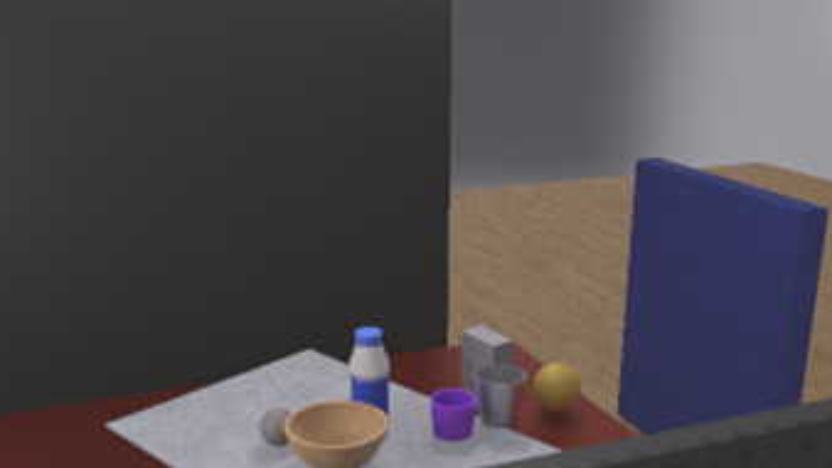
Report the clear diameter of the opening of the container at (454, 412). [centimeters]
Around 5 cm.
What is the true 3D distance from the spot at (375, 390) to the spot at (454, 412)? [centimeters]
Around 9 cm.
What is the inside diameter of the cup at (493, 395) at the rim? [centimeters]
Around 6 cm.
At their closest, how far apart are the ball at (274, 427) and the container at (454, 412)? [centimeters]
Around 15 cm.
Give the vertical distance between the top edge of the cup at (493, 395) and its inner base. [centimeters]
Around 6 cm.
